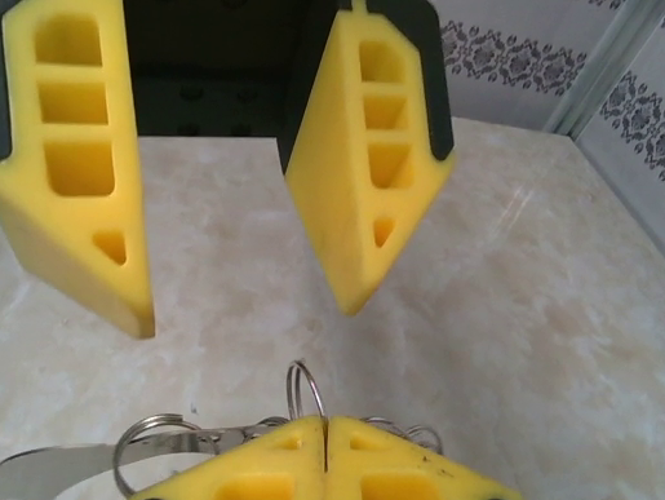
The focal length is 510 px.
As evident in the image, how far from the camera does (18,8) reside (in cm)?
8.8

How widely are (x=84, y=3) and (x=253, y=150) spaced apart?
0.445 meters

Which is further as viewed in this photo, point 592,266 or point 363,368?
point 592,266

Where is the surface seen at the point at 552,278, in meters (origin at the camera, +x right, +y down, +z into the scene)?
(0.221, 0.029, 0.513)

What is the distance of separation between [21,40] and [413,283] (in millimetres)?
394

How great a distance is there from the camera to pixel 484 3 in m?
0.668

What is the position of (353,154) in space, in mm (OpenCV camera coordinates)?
(4, -20, 106)

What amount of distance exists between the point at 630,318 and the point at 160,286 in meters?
0.442

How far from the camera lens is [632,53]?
0.716 m

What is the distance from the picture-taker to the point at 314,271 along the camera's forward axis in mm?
432

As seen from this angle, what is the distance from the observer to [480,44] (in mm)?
710

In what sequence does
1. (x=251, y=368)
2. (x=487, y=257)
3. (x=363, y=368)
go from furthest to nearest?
(x=487, y=257), (x=363, y=368), (x=251, y=368)

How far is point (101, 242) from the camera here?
3.42 inches

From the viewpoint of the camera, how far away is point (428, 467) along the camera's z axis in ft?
0.235

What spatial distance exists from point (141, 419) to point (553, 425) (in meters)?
0.296

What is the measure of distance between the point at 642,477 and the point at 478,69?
22.13 inches

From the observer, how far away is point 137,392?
1.041ft

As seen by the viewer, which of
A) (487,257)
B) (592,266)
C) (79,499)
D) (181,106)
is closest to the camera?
(181,106)

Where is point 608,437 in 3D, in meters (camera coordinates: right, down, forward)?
(0.213, 0.145, 0.390)

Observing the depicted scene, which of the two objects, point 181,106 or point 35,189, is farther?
point 181,106

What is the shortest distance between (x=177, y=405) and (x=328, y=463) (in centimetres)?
27.3

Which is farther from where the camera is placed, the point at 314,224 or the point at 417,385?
the point at 417,385

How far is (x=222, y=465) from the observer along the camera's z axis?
7.2 centimetres
